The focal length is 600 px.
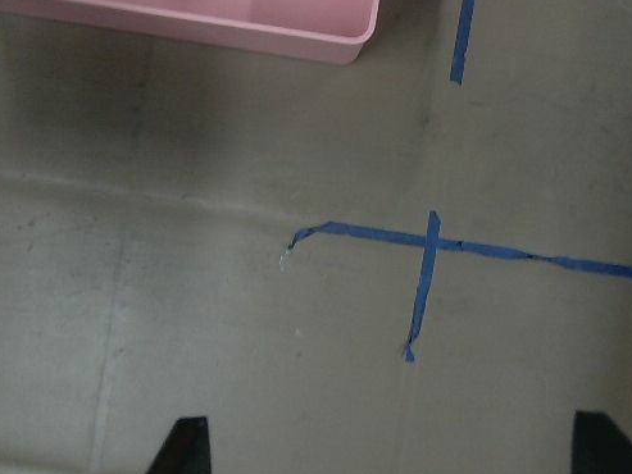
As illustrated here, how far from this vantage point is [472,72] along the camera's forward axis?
1.574ft

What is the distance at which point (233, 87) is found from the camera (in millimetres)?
489

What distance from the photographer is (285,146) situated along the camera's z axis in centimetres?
49.0

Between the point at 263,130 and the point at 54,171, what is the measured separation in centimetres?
17.5

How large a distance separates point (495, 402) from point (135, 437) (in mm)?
302

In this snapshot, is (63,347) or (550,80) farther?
(63,347)

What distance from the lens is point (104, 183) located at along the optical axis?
1.635 feet

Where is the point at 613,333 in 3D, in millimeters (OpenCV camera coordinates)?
(248, 81, 491)

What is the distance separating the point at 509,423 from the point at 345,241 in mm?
206

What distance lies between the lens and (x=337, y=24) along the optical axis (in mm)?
479

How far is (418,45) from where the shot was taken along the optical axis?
48.0 cm

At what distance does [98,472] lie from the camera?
51.5 cm

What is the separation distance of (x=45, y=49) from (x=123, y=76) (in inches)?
2.67

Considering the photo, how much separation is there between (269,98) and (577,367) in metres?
0.340

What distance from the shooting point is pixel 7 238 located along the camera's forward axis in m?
0.505

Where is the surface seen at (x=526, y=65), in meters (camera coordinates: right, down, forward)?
(0.173, -0.141, 0.477)

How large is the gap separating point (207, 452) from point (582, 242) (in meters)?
0.422

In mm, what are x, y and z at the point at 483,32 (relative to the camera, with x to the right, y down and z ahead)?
(138, -168, 477)

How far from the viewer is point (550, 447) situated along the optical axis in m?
0.499

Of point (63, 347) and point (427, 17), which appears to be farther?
point (63, 347)
